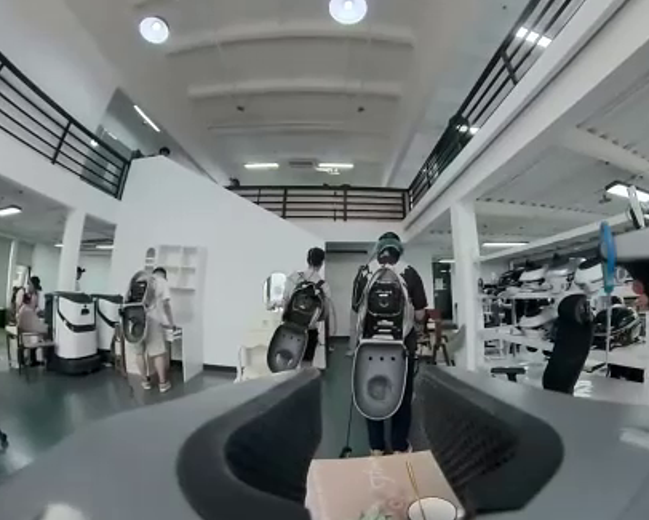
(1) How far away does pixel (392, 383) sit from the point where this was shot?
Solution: 1.23 m
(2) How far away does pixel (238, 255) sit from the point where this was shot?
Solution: 3.60 m
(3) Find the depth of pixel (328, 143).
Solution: 6.94 m
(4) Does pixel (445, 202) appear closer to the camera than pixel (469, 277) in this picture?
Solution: no
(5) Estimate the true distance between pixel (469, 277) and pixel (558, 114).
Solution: 1.93 m
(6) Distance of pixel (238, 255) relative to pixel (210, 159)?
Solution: 4.77 m
